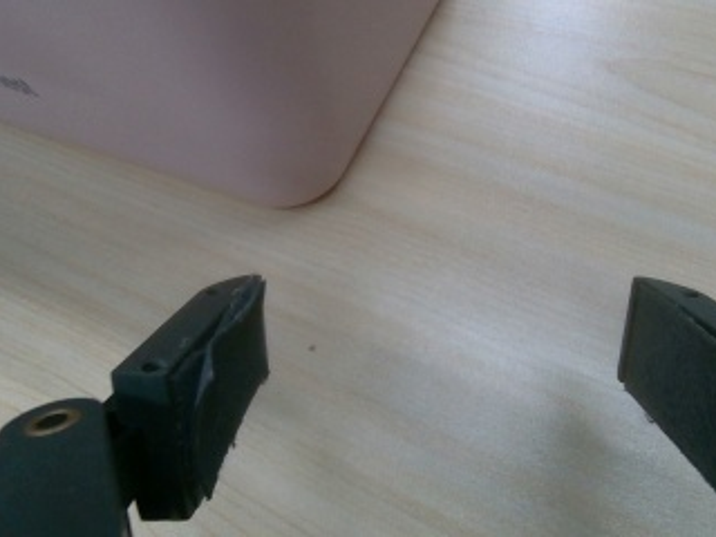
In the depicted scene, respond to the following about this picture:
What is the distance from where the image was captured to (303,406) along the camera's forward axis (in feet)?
0.418

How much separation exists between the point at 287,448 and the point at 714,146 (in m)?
0.157

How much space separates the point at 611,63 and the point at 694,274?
83 mm

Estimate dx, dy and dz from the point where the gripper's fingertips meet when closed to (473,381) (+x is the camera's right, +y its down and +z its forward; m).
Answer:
(0.012, 0.021, 0.013)

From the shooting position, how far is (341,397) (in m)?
0.127

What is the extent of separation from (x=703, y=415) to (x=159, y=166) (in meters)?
0.160

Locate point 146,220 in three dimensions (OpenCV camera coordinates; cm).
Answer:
(-6.7, -1.5, 16.1)

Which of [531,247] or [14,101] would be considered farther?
[14,101]

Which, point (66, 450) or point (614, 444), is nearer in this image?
point (66, 450)

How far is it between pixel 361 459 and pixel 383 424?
0.010 m

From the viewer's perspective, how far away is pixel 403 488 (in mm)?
115

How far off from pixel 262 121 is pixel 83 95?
5.6 centimetres

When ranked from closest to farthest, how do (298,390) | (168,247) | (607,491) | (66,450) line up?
(66,450) → (607,491) → (298,390) → (168,247)

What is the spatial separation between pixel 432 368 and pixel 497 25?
0.134 m

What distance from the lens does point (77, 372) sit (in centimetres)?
14.1

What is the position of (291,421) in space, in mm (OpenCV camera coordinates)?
(-17, 39, 126)

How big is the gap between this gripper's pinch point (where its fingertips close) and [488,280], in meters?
0.032

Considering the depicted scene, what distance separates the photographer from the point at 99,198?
167 mm

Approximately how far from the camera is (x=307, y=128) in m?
0.130

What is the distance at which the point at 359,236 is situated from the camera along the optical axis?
0.485 ft

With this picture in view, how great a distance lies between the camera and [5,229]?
0.549 feet

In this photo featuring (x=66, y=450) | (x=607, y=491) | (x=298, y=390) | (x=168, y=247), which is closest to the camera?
(x=66, y=450)

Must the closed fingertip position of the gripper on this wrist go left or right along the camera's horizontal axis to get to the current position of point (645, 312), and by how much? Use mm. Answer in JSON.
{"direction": "right", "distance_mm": 34}

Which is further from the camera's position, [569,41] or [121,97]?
[569,41]

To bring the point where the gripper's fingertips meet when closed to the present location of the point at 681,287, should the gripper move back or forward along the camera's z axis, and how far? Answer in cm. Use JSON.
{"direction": "back", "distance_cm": 3.0}

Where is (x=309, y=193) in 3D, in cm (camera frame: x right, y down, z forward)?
(-1.4, -2.3, 15.1)

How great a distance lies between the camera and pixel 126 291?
150 millimetres
